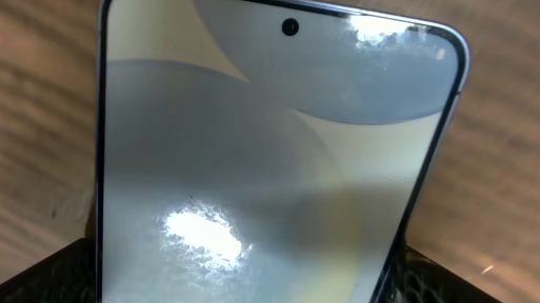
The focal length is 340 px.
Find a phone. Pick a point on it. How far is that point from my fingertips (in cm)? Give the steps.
Where the fingertips would meet: pixel (241, 258), depth: about 9.5 cm
Phone: pixel (278, 96), depth: about 7.4 cm
Forward = object depth - fingertip depth = 7.4 - 9.5 = -2.1 cm
Right of the fingertips: about 0.8 cm
Down from the fingertips: about -4.3 cm
Total distance = sqrt(forward^2 + right^2 + down^2) = sqrt((-2.1)^2 + 0.8^2 + (-4.3)^2) = 4.9 cm
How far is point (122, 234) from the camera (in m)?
0.085
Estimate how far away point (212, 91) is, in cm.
7.4
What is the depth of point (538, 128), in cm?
8.4
